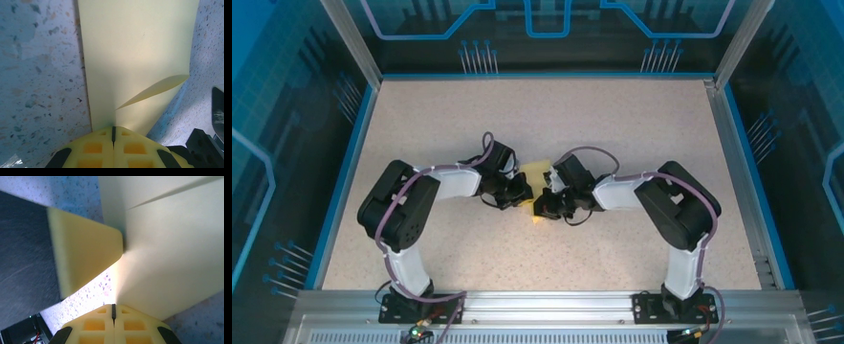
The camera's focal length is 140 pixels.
TCP to the paper seen at column 140, row 52 along tool axis: 1.5 centimetres.
left/right shift for the paper seen at column 140, row 52: 1.5 centimetres to the right.
the paper seen at column 140, row 52 vert. offset from the gripper's centerline, wrist cam: 5.2 centimetres up.
